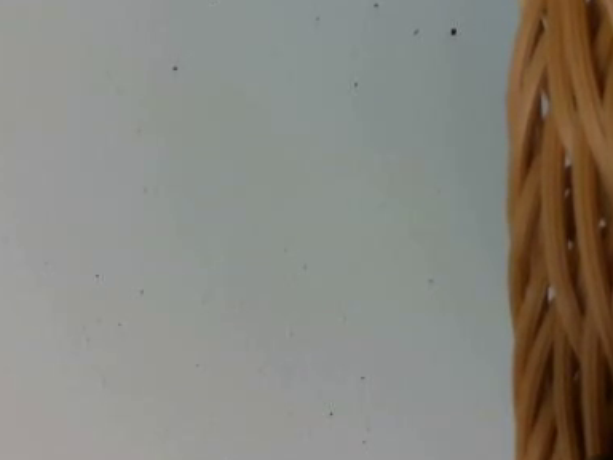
Question: 40 centimetres — is the point at (326, 309) closer than that to the camera? (Y/N)
Answer: Y.

Question: What distance separates the point at (64, 67) from the point at (355, 219)?
Answer: 9.0 centimetres.

Question: From the camera's point of view, is the point at (288, 424) more than 41 centimetres away? (Y/N)
Answer: N.

Question: In three-dimensional space, how far apart are the point at (288, 424) and the point at (326, 309)?
Answer: 3.4 centimetres.

Question: Please report the distance between the lens and the point at (355, 219).
Answer: 28.4 centimetres.

Question: What's the camera depth reading for the point at (64, 67)?
Answer: 26.2 centimetres.

Question: Can you tell how far the point at (375, 444) is from the camera?
Answer: 28.3 centimetres.

